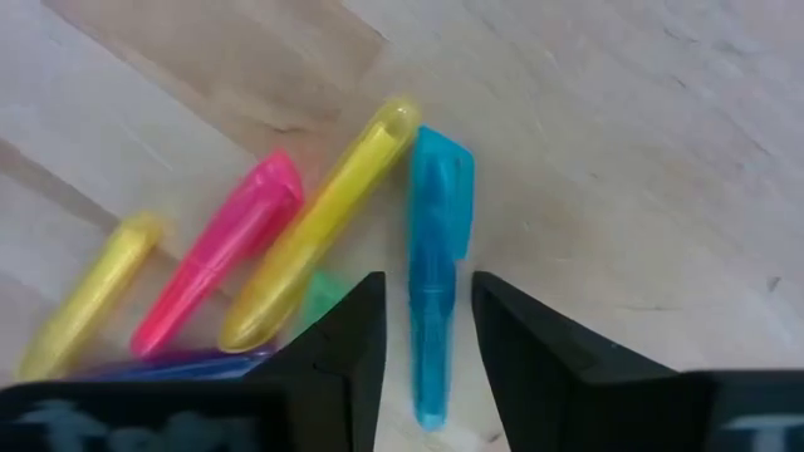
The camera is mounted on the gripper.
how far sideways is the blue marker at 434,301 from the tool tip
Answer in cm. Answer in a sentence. That's 0.2 cm to the left.
